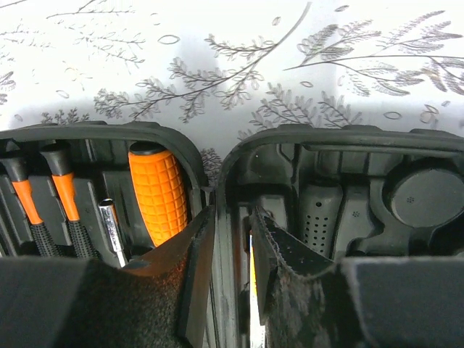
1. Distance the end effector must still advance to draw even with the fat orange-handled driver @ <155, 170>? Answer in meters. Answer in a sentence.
To be level with the fat orange-handled driver @ <155, 170>, the gripper must still advance 0.017 m.
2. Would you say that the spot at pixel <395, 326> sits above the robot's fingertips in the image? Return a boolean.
False.
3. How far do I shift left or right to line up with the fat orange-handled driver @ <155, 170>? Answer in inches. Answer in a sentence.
For the fingers to line up with the fat orange-handled driver @ <155, 170>, the hand should shift 1.6 in to the left.
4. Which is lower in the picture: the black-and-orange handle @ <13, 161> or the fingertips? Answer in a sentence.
The fingertips are lower in the picture.
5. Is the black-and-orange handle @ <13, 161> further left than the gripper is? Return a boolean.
true
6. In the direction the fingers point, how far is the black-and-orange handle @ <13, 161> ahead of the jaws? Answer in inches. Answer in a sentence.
The black-and-orange handle @ <13, 161> lies ahead of the gripper tips, along the gripper axis, by 1.3 in.
